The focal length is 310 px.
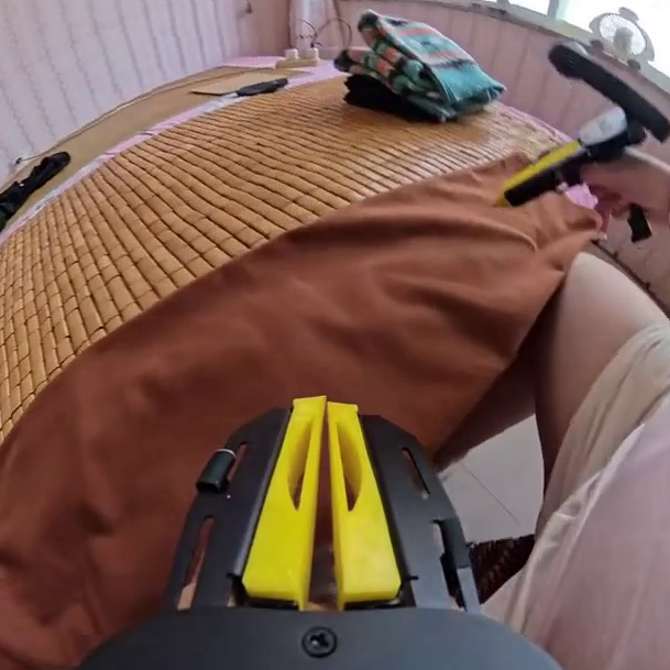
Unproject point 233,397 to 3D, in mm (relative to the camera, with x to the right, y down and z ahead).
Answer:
(-69, 41, 201)

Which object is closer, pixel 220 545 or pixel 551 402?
pixel 220 545

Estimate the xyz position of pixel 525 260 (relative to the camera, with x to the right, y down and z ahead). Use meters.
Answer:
(0.199, -0.087, 0.293)

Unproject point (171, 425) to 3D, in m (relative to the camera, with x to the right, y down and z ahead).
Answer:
(-0.112, 0.057, 0.187)

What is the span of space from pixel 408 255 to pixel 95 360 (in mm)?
282

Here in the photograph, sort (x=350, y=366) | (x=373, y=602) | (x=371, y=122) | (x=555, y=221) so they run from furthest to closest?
1. (x=371, y=122)
2. (x=555, y=221)
3. (x=350, y=366)
4. (x=373, y=602)

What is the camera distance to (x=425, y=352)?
228 millimetres

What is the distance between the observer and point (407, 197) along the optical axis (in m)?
0.323

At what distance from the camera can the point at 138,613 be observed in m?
0.112

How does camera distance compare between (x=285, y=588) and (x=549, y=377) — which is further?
(x=549, y=377)

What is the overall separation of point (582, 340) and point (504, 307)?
0.253ft

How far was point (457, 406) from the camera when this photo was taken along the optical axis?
0.216 meters

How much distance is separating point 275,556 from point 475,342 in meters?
0.226

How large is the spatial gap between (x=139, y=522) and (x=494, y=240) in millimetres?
396

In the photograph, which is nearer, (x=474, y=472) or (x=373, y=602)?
(x=373, y=602)

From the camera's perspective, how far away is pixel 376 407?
8.01 inches

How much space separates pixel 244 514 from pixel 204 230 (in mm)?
343

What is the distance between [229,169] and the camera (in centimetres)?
42.3

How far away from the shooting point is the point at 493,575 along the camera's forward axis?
0.830 feet

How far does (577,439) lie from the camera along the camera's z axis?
173 millimetres

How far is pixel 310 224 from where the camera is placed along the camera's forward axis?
0.960 ft

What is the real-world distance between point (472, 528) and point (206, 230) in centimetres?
69.5

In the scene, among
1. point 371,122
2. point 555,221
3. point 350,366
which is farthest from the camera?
point 371,122
